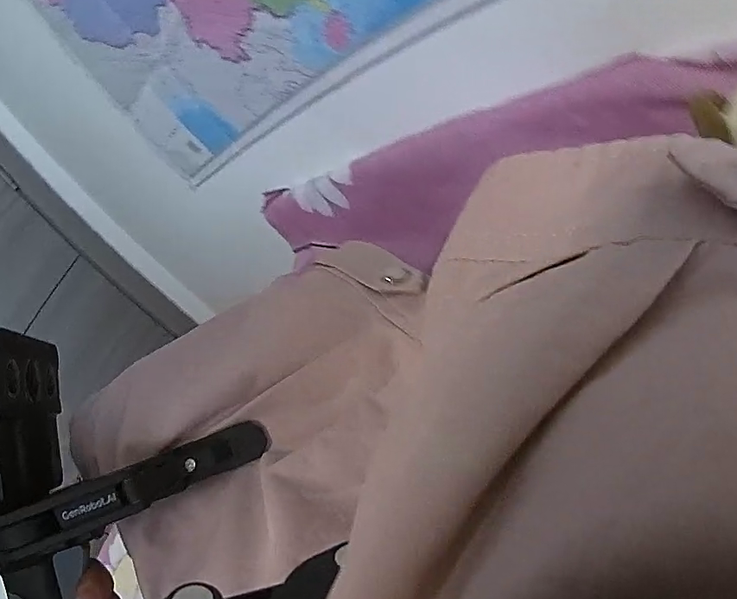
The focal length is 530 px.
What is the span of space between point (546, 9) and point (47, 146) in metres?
1.391

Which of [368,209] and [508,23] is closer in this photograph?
[508,23]

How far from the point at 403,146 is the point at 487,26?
147mm

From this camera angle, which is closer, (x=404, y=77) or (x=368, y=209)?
(x=404, y=77)

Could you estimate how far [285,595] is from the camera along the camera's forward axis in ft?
0.235

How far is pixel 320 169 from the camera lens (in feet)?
1.867

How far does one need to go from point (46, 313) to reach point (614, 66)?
4.838 ft

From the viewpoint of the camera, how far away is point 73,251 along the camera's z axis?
1.334 m

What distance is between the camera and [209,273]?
3.907 ft

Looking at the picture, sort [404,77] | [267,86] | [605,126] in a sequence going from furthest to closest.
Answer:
1. [267,86]
2. [404,77]
3. [605,126]

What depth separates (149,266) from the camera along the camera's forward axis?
143.9 cm

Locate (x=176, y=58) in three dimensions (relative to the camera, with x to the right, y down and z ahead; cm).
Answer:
(-23.3, -27.6, 54.8)

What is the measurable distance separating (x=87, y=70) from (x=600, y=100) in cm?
76.5

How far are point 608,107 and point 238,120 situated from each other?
0.429m

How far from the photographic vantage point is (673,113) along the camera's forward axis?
0.253m

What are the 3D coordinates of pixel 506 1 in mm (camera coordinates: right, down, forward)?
(76, -184, 283)

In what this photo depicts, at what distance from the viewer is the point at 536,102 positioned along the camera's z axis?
318 millimetres

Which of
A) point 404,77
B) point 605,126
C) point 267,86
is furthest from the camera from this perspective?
point 267,86

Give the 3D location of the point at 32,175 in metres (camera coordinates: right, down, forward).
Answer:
(-0.961, -0.350, 1.257)

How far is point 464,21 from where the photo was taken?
313mm

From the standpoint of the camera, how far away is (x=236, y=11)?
1.407 feet

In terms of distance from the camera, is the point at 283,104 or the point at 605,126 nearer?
the point at 605,126

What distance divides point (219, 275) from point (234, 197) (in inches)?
16.46
